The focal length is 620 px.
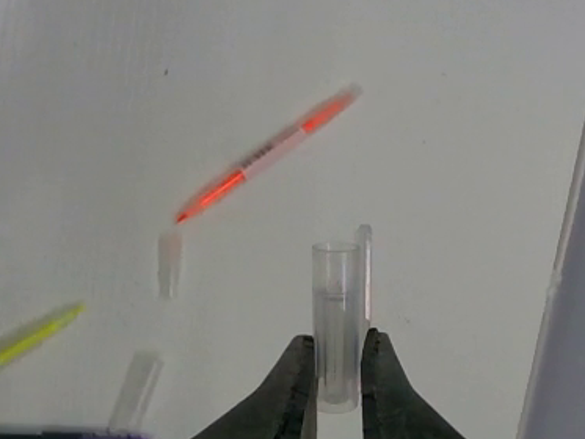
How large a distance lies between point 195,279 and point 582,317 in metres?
0.40

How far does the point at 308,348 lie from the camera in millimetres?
128

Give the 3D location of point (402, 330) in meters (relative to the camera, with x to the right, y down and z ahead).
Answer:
(0.082, 0.083, 0.455)

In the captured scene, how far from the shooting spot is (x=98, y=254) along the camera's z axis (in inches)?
12.55

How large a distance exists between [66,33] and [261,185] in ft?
0.41

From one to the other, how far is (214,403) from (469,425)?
26.4 cm

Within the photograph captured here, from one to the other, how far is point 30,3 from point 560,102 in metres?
0.43

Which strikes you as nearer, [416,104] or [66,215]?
[66,215]

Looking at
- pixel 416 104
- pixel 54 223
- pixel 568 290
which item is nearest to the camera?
pixel 54 223

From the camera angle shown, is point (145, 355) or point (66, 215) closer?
point (66, 215)

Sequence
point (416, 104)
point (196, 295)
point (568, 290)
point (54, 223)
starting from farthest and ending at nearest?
1. point (568, 290)
2. point (416, 104)
3. point (196, 295)
4. point (54, 223)

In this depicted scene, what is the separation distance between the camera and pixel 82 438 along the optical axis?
0.32 m

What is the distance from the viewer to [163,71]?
0.33m

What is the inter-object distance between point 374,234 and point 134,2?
20.6 centimetres

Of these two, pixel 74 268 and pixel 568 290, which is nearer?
pixel 74 268

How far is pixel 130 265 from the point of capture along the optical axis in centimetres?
32.9

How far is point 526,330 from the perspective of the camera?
555 mm

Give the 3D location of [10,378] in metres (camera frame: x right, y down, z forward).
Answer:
(-0.132, 0.075, 0.302)

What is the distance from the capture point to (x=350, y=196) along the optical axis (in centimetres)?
40.9

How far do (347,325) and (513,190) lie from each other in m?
0.42

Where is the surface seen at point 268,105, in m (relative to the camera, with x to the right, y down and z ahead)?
(-0.013, -0.065, 0.365)

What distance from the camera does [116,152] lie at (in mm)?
318

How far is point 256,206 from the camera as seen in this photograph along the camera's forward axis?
0.37 metres
